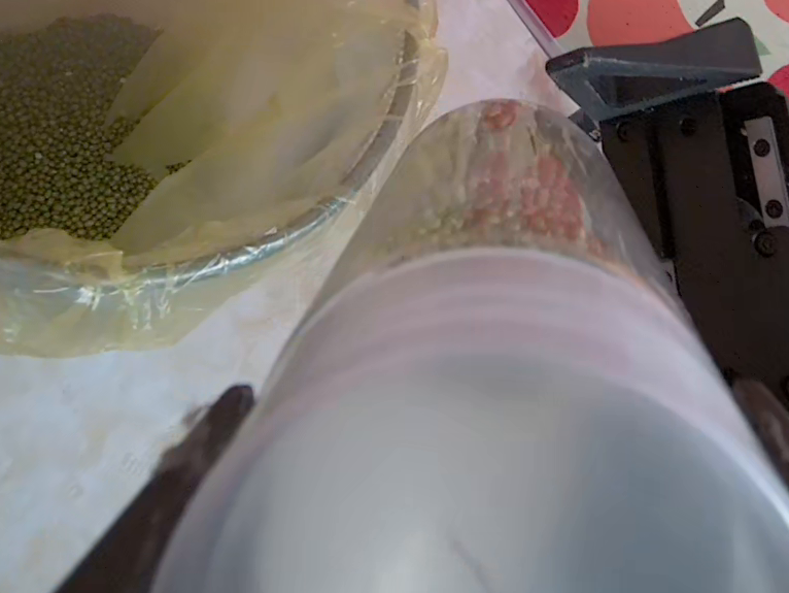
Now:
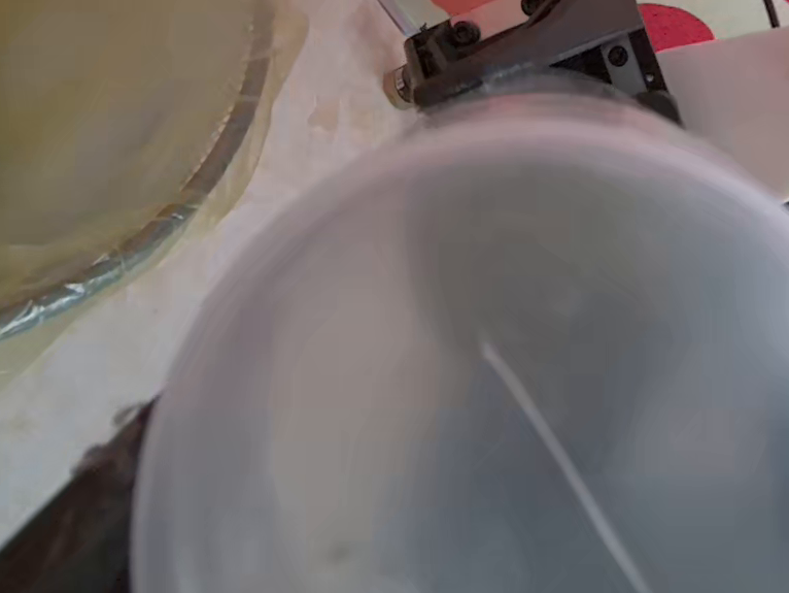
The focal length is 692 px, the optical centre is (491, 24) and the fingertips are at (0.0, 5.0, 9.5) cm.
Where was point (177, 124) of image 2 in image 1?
[340, 138]
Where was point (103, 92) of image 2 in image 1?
[290, 112]
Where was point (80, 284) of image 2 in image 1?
[255, 247]
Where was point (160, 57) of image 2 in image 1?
[331, 83]
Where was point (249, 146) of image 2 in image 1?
[391, 157]
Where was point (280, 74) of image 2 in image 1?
[424, 100]
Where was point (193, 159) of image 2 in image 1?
[347, 164]
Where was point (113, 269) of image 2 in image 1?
[279, 240]
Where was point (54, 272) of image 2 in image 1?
[238, 237]
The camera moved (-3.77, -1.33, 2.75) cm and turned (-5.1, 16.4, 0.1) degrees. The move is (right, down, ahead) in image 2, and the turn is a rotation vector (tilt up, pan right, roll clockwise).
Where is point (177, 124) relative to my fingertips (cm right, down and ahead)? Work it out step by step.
In image 1: (340, 138)
Lens distortion: small
Corrected for the turn = (340, 138) rotated by (5.1, -16.4, -0.1) degrees = (115, 85)
Shift in x = 115 - 177 = -62 px
Pixels from centre = 115 - 491 = -376 px
Depth = (focal length * move right - pixels from centre * move ahead) / shift = (692 * (-3.77) - (-376) * 2.75) / (-62) = (-2608.84 - (-1034)) / (-62) = -1574.84 / (-62) = 25.4 cm
Right of the camera: about -11.5 cm
Down from the camera: about 3.4 cm
From the fingertips = (right, down, depth) - fingertips = (-11.5, 3.4, 25.4) - (0.0, 5.0, 9.5) = (-11.5, -1.6, 15.9) cm
Would the fingertips close on that exact spot? no
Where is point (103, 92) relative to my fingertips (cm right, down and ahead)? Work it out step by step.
In image 1: (290, 112)
Lens distortion: small
Corrected for the turn = (290, 112) rotated by (5.1, -16.4, -0.1) degrees = (51, 58)
Shift in x = 51 - 103 = -52 px
Pixels from centre = 51 - 491 = -440 px
Depth = (focal length * move right - pixels from centre * move ahead) / shift = (692 * (-3.77) - (-440) * 2.75) / (-52) = (-2608.84 - (-1210)) / (-52) = -1398.84 / (-52) = 26.9 cm
Right of the camera = (x - centre x) * depth / focal length = (103 - 491) * 26.9 / 692 = -15.1 cm
Down from the camera = (y - centre y) * depth / focal length = (92 - 24) * 26.9 / 692 = 2.6 cm
From the fingertips = (right, down, depth) - fingertips = (-15.1, 2.6, 26.9) - (0.0, 5.0, 9.5) = (-15.1, -2.4, 17.4) cm
Would the fingertips close on that exact spot? no
